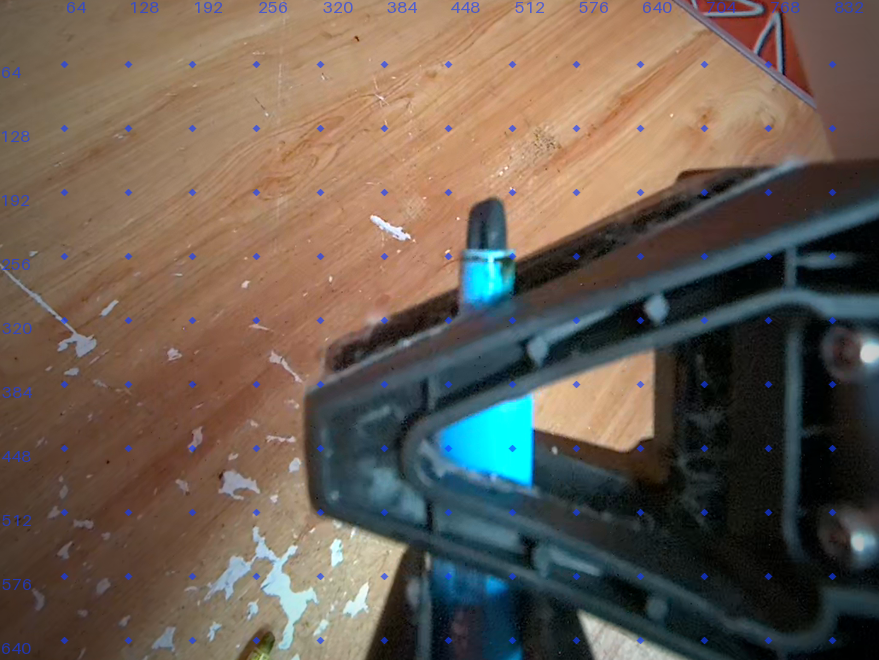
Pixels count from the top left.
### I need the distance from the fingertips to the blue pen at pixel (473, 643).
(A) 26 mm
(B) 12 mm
(B) 12 mm

